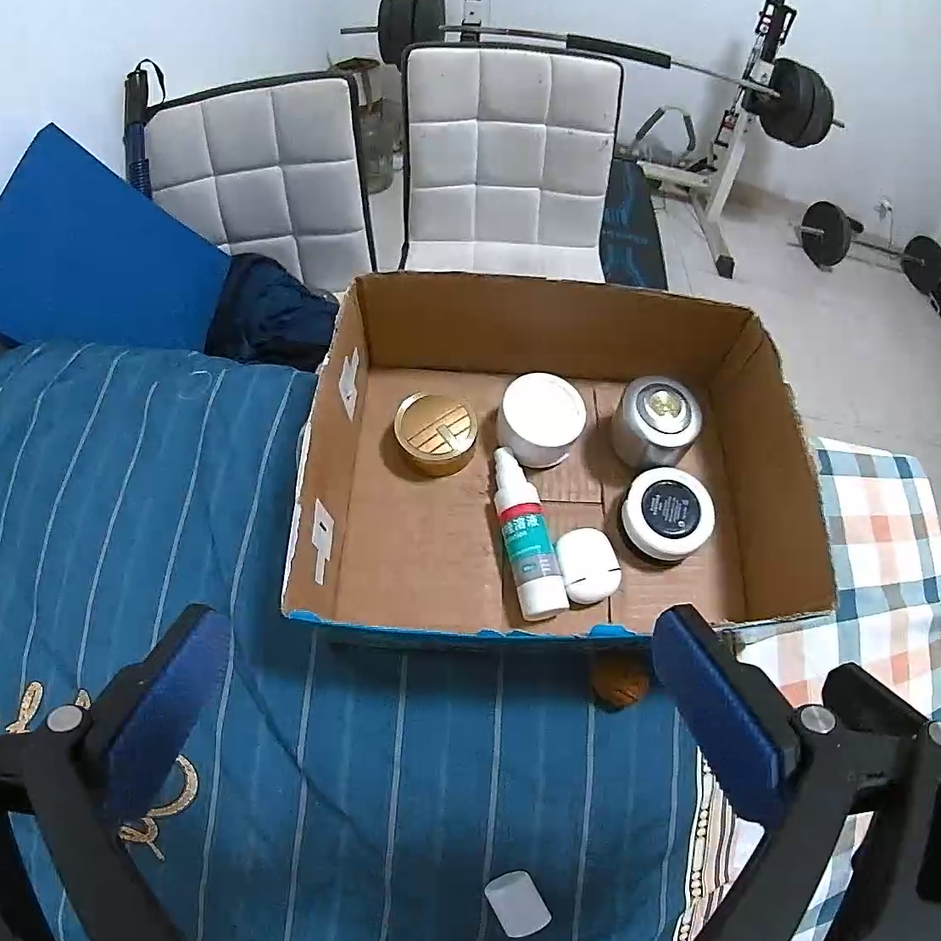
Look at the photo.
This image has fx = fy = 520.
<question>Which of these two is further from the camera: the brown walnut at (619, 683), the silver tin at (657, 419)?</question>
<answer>silver tin</answer>
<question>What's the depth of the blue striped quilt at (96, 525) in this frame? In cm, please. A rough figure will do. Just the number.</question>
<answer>37</answer>
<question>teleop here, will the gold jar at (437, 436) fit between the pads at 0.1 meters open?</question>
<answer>yes</answer>
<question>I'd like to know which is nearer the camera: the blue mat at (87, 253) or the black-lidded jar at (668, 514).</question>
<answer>black-lidded jar</answer>
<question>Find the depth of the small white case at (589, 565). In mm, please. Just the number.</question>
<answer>347</answer>
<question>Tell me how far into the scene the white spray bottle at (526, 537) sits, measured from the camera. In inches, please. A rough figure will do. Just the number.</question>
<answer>14</answer>
